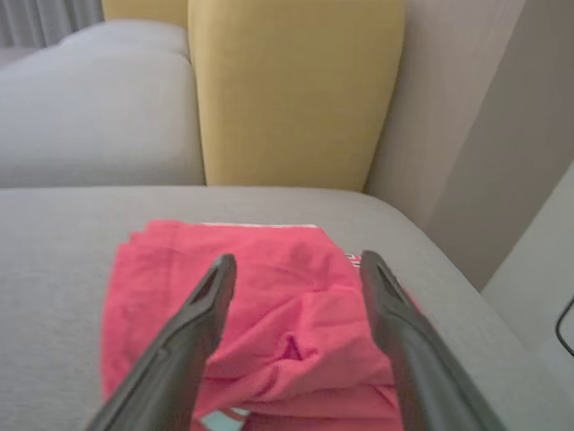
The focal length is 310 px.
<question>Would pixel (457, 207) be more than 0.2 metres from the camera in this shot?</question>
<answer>yes</answer>
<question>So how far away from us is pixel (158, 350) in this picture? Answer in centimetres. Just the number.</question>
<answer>6.6</answer>
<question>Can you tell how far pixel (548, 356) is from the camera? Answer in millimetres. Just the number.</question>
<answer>510</answer>
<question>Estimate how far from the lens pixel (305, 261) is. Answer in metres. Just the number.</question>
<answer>0.212</answer>
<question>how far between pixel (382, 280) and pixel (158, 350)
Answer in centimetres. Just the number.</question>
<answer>6.4</answer>
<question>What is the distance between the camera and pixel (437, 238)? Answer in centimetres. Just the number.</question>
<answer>51.7</answer>
